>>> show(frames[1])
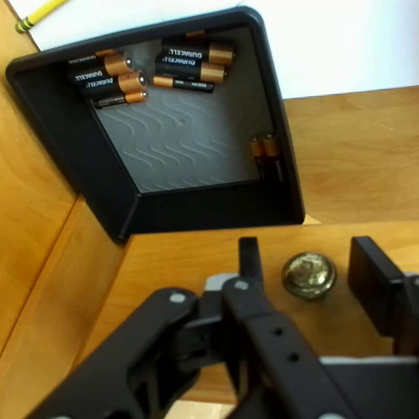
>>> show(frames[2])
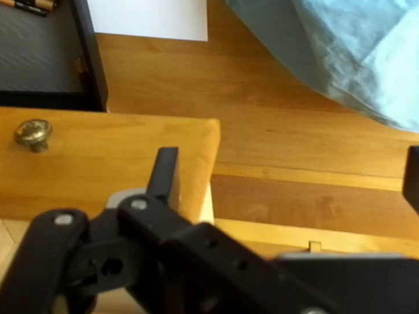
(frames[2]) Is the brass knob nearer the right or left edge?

left

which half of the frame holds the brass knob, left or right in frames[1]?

right

